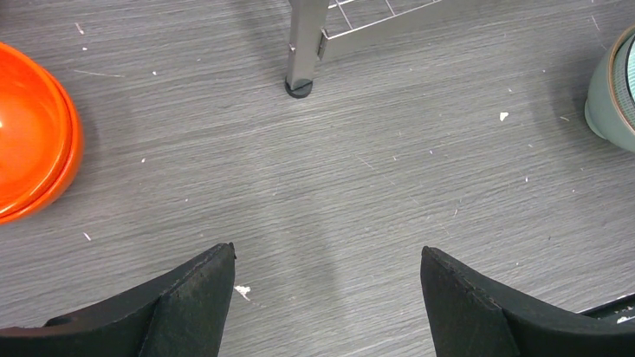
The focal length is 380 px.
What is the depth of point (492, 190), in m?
0.334
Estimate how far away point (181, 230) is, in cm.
28.7
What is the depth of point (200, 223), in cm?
29.0
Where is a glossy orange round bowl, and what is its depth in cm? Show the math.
Location: (17, 116)
Endpoints: (19, 52), (19, 210)
Size in the image = 210 − 52 = 158 px
True size ≈ 9.4 cm
Distance from the camera = focal length × true size / size in the image = 380 × 9.4 / 158 = 22.6 cm
